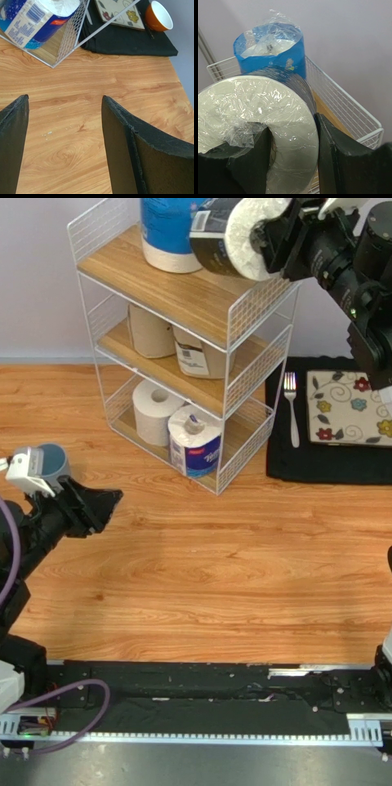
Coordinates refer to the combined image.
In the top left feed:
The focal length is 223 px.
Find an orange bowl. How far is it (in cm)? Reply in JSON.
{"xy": [158, 16], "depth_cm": 77.2}
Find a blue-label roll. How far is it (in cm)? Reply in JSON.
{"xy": [41, 4], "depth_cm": 33.1}
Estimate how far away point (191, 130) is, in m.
0.681
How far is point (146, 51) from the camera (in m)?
0.694
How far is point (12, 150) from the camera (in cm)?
10.1
